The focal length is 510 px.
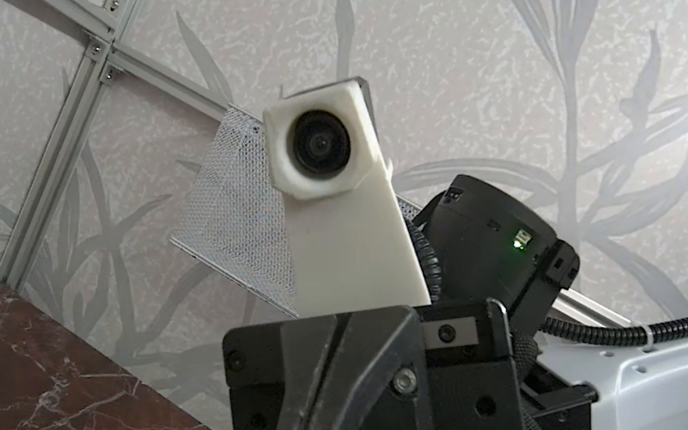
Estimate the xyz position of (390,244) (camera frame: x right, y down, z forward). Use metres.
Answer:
(0.016, 0.011, 0.183)

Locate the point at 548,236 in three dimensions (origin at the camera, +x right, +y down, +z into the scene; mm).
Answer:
(95, 11, 253)

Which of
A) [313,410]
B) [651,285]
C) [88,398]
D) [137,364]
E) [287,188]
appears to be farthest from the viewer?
[137,364]

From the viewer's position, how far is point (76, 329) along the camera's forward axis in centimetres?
75.4

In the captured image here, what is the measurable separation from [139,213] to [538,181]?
0.563 m

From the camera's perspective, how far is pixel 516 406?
168 mm

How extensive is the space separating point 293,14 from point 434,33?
19.5 cm

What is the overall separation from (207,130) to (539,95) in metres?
0.452

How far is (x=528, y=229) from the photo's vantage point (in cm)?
25.0

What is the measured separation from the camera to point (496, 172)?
697 mm

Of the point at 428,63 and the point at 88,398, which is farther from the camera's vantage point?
the point at 428,63

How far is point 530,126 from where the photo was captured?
2.280 feet

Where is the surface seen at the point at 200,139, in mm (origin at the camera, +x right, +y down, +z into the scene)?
(-215, -101, 746)

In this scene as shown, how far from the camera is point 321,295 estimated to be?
187 mm

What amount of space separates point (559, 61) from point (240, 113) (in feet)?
1.355

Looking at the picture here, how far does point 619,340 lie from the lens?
12.33 inches

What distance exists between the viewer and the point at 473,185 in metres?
0.264

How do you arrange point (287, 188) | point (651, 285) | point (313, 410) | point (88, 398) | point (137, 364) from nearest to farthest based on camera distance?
point (313, 410) → point (287, 188) → point (88, 398) → point (651, 285) → point (137, 364)

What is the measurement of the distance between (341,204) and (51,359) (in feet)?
1.911

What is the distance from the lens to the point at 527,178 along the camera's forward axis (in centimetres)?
69.2

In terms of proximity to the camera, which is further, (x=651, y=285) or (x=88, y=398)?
(x=651, y=285)

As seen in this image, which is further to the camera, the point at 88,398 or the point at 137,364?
the point at 137,364

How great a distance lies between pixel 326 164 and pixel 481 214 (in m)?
0.104
